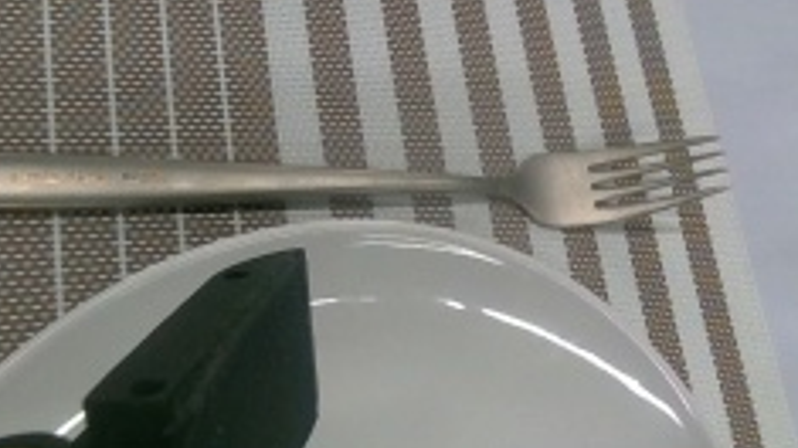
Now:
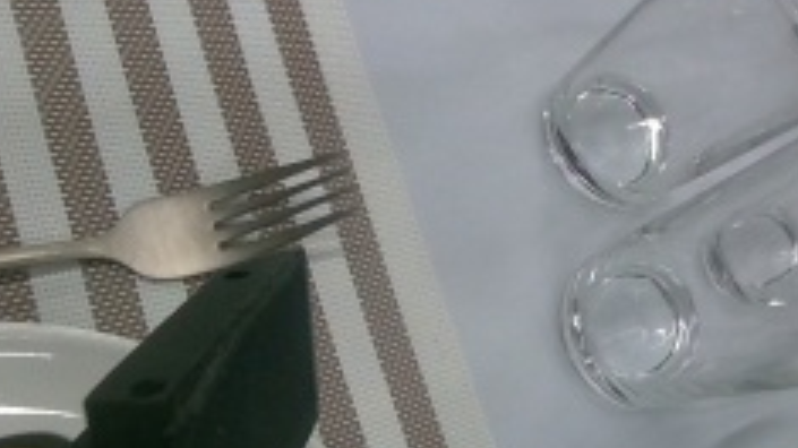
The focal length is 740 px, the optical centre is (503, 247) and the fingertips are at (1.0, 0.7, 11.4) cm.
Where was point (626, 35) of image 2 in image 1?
out of view
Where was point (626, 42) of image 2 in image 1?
out of view
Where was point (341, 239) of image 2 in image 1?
[679, 218]
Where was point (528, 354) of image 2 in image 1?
out of view
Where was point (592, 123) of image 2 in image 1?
out of view
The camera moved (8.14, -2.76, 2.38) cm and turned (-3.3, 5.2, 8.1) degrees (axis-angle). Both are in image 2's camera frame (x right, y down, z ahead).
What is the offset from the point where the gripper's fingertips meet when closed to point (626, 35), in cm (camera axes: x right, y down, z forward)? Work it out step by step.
Same point in image 1: out of view, so can't triangulate
Estimated depth: about 23.1 cm
Right of the camera = (x - centre x) * depth / focal length = (626 - 503) * 23.1 / 740 = 3.8 cm
Down from the camera = (y - centre y) * depth / focal length = (35 - 247) * 23.1 / 740 = -6.6 cm
From the fingertips = (right, down, depth) - fingertips = (3.8, -6.6, 23.1) - (1.0, 0.7, 11.4) = (2.8, -7.3, 11.7) cm
Between the fingers? no
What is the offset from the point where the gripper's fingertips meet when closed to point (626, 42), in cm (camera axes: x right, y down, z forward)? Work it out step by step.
Same point in image 1: out of view, so can't triangulate
Estimated depth: about 23.1 cm
Right of the camera = (x - centre x) * depth / focal length = (626 - 503) * 23.1 / 740 = 3.8 cm
Down from the camera = (y - centre y) * depth / focal length = (42 - 247) * 23.1 / 740 = -6.4 cm
From the fingertips = (right, down, depth) - fingertips = (3.8, -6.4, 23.1) - (1.0, 0.7, 11.4) = (2.8, -7.1, 11.7) cm
Between the fingers? no
